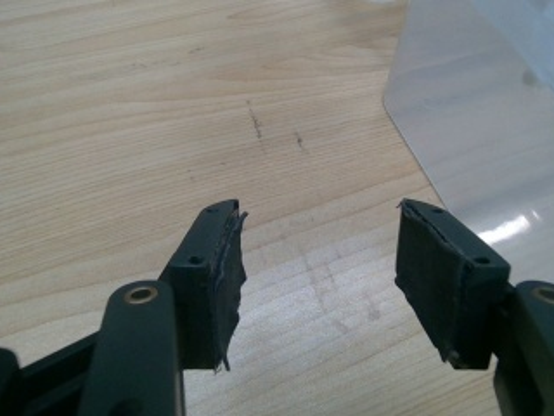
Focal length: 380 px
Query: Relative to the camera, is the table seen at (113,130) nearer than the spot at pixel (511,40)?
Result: No.
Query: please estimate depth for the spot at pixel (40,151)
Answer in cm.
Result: 21.2 centimetres.
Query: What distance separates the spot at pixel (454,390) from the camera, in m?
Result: 0.155 metres.
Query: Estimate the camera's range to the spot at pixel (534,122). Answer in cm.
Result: 13.1 centimetres.
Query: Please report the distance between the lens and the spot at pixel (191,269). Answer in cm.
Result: 7.2 centimetres.
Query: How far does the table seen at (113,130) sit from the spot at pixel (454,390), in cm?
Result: 21.7 centimetres.
